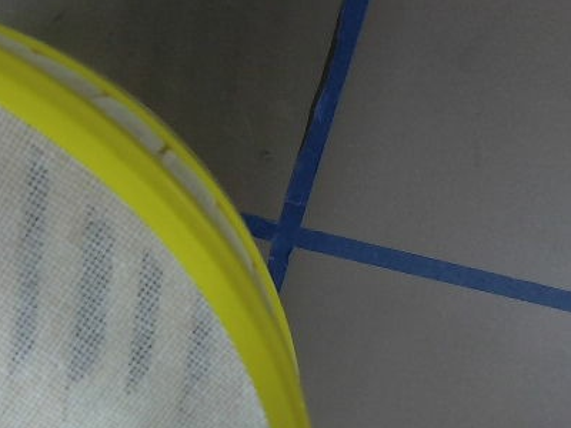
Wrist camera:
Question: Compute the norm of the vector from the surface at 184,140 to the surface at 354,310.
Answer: Approximately 11 cm

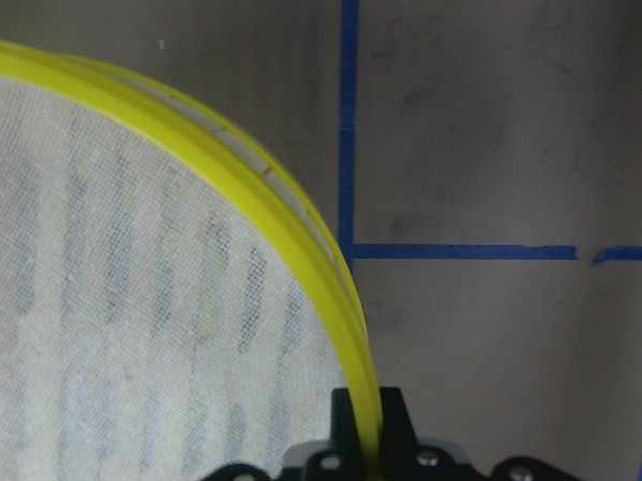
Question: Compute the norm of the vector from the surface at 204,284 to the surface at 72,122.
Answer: Approximately 6 cm

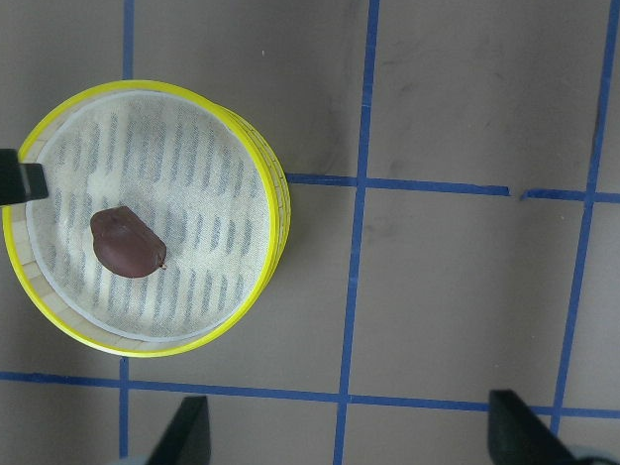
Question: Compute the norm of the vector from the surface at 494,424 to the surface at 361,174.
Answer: Approximately 35 cm

